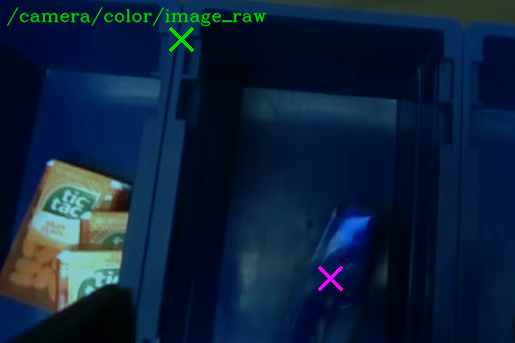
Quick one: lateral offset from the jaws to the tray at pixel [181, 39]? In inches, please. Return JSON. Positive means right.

{"right_in": -2.1}

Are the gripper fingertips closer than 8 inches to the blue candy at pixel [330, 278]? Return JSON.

{"result": true}

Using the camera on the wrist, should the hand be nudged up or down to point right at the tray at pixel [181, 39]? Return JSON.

{"result": "up"}

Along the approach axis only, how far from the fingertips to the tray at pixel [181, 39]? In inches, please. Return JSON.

{"result_in": 3.5}

